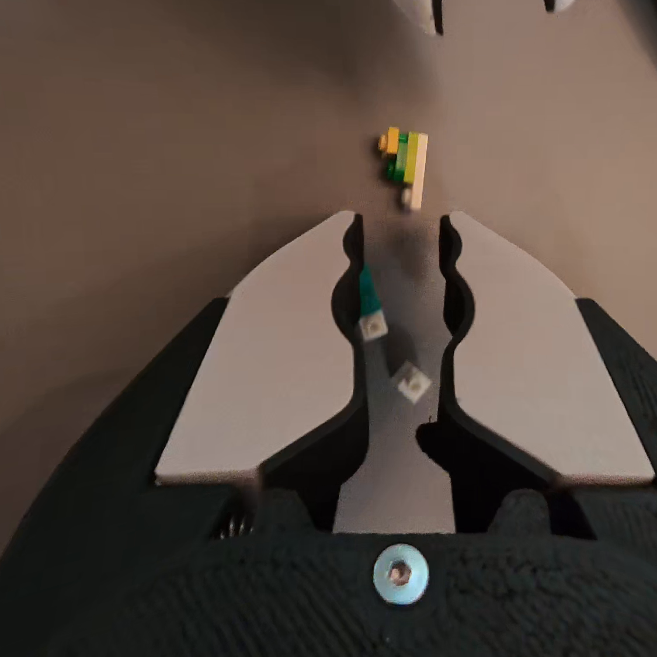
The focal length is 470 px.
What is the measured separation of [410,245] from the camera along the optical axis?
0.500 feet

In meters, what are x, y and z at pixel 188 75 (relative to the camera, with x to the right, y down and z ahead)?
(-0.041, -0.077, 0.138)

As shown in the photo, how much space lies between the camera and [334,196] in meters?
0.15

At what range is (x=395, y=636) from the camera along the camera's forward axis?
5.1cm

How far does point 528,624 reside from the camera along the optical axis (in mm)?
49

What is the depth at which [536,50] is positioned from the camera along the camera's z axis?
0.468 feet

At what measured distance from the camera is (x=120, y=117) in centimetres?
14.0

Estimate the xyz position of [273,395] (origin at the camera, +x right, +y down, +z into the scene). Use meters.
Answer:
(-0.007, 0.009, 0.080)

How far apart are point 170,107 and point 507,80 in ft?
0.36

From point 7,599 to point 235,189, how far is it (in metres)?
0.11

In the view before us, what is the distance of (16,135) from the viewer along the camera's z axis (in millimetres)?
139

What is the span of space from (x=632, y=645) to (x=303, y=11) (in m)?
0.16

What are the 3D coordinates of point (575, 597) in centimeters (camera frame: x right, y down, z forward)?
(2.6, 2.7, 5.0)

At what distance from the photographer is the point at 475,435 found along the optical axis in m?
0.07

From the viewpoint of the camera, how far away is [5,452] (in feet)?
0.51
